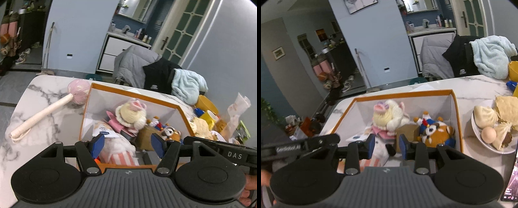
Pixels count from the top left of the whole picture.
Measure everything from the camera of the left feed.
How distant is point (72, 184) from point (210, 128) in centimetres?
65.7

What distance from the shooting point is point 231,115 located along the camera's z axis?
1.625 feet

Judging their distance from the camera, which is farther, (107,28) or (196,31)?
(107,28)

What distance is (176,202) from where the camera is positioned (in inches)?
1.44

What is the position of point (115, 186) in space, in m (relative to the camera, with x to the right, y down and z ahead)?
(-0.006, 0.038, 0.049)

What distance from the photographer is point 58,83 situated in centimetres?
41.8

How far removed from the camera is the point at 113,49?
1.72 m

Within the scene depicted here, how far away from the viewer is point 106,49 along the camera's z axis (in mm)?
1689

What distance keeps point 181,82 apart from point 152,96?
0.953 ft

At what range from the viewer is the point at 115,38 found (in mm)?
1595

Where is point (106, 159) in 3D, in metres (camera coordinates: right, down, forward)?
(-0.046, 0.109, 0.236)

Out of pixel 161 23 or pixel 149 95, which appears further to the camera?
pixel 161 23

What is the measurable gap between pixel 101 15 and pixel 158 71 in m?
1.20

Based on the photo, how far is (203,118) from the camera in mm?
566

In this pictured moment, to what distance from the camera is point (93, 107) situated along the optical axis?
35.0cm

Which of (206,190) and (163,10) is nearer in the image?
(206,190)

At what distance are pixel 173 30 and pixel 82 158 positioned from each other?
202.8 cm
